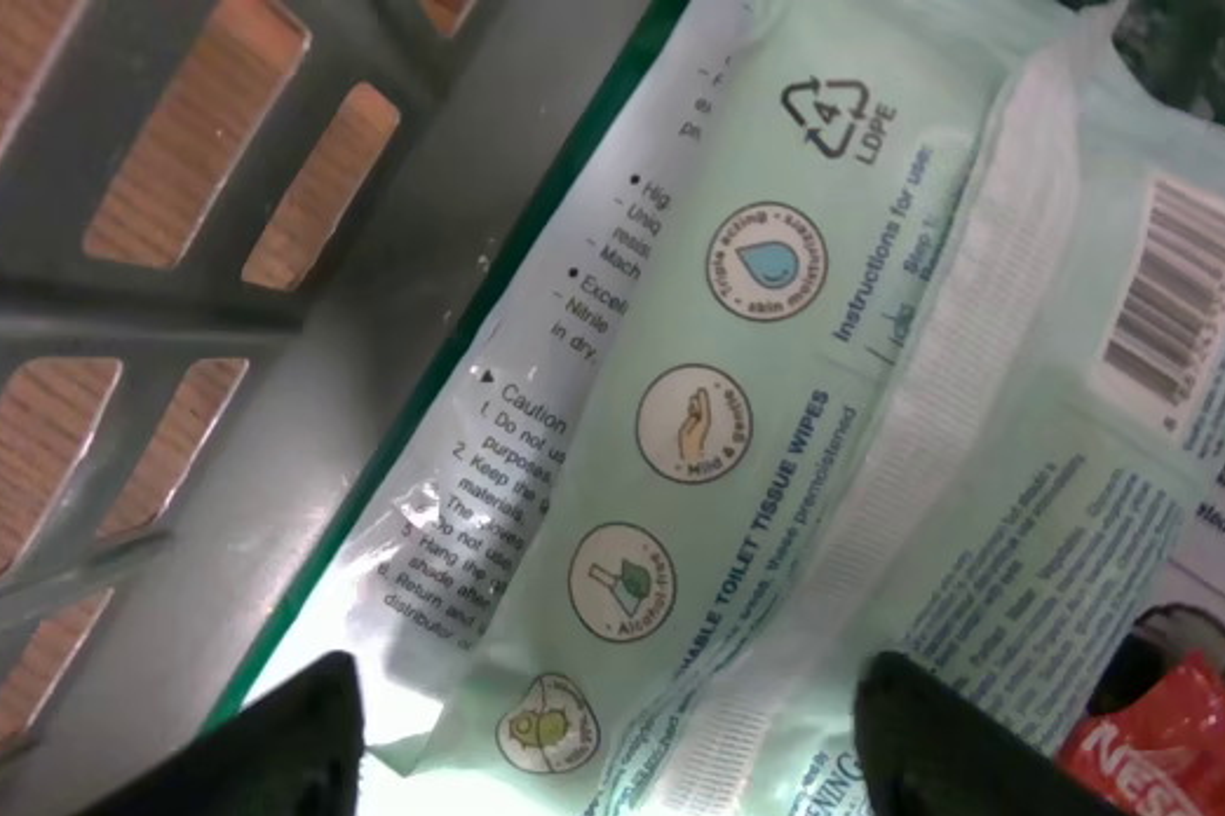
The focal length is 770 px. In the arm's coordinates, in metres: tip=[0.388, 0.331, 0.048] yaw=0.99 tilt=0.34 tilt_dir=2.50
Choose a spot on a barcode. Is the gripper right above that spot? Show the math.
Barcode: at (1190, 273)
Going straight down, the gripper lands at: (600, 679)
Error right in the image ≈ 0.069 m
Error up in the image ≈ 0.053 m
Image right, in the arm's axes = (cos(yaw), sin(yaw)) = (cos(0.99), sin(0.99)) = (0.549, 0.836)
Image up, in the arm's axes = (-sin(yaw), cos(yaw)) = (-0.836, 0.549)
Move = error right × image right + error up × image up = 0.069 × (0.549, 0.836) + 0.053 × (-0.836, 0.549) = (-0.006, 0.087) m
New position = tip + move = (0.388, 0.331) + (-0.006, 0.087) = (0.382, 0.418) m
Distance to move = √((-0.006)² + 0.087²) = 0.087 m
Lined up (within 0.02 m)? 0.087 ≥ 0.02, so no
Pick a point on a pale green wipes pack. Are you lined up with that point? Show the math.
Pale green wipes pack: at (777, 296)
Going straight down, the gripper lands at: (600, 679)
Error right in the image ≈ 0.020 m
Error up in the image ≈ 0.049 m
Image right, in the arm's axes = (cos(yaw), sin(yaw)) = (cos(0.99), sin(0.99)) = (0.549, 0.836)
Image up, in the arm's axes = (-sin(yaw), cos(yaw)) = (-0.836, 0.549)
Move = error right × image right + error up × image up = 0.020 × (0.549, 0.836) + 0.049 × (-0.836, 0.549) = (-0.030, 0.044) m
New position = tip + move = (0.388, 0.331) + (-0.030, 0.044) = (0.358, 0.375) m
Distance to move = √((-0.030)² + 0.044²) = 0.053 m
Lined up (within 0.02 m)? 0.053 ≥ 0.02, so no
